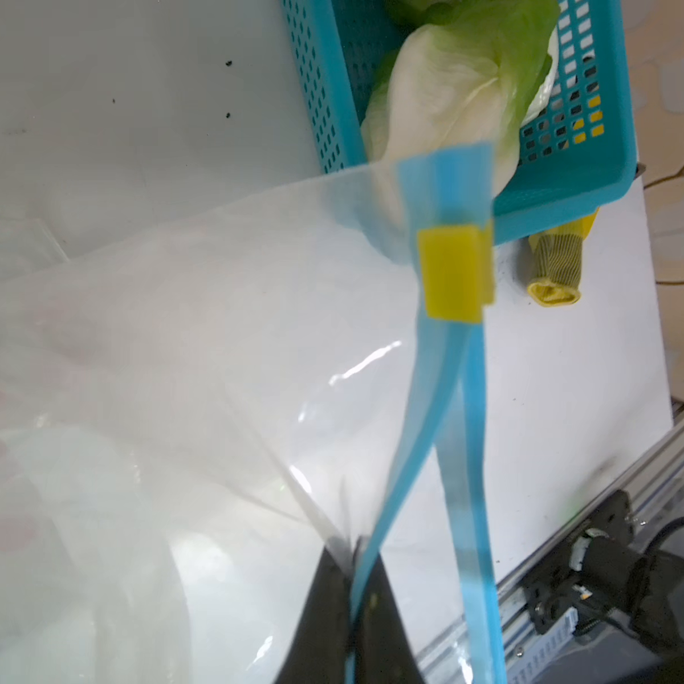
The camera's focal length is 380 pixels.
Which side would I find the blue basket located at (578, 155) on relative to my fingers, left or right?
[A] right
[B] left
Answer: [A]
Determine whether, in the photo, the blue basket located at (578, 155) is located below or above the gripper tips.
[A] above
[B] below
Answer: [A]
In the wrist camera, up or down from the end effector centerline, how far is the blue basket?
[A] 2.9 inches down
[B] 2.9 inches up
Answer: [B]
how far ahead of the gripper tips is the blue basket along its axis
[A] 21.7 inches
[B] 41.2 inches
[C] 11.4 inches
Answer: [C]
